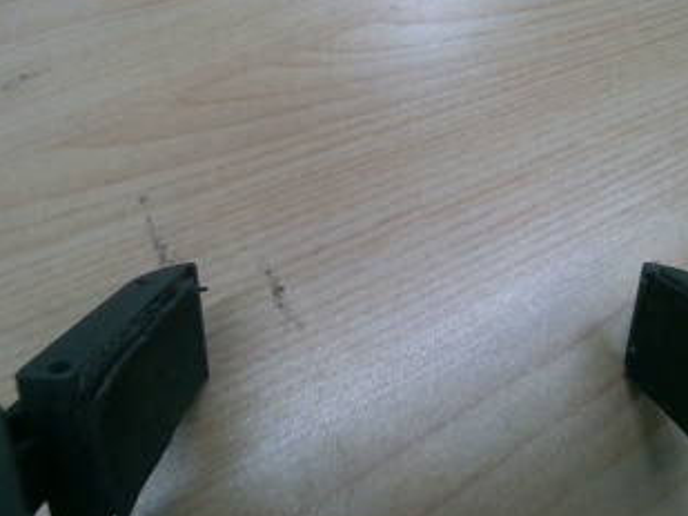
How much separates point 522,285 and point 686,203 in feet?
0.156

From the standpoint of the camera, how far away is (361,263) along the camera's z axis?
11.0 centimetres

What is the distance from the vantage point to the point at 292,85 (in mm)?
134

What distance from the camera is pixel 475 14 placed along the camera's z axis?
0.143m

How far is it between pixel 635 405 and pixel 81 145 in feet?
0.472

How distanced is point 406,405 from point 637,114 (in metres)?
0.098

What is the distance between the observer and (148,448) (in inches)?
2.79

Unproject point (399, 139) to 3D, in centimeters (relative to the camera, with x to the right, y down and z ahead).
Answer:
(1.4, -3.1, 12.4)

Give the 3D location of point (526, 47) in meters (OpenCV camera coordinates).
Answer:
(0.053, -0.061, 0.137)

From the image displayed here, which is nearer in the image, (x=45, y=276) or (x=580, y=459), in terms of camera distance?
(x=580, y=459)

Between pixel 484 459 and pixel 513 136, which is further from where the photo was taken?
pixel 513 136

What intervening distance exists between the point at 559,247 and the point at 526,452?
0.046 metres

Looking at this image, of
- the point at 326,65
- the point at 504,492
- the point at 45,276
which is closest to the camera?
the point at 504,492

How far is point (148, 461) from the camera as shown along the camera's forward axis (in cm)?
7.1

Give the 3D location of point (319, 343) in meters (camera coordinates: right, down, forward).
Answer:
(-0.005, 0.018, 0.102)

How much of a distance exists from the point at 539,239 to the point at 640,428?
1.72 inches

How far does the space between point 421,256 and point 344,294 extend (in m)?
0.020

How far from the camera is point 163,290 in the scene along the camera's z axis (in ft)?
0.252

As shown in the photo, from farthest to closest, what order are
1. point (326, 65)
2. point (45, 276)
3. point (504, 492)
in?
point (326, 65)
point (45, 276)
point (504, 492)

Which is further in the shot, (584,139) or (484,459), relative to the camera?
(584,139)

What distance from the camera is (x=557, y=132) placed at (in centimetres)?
12.3

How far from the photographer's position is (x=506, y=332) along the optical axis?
101mm

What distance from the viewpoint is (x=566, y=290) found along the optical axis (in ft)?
0.341
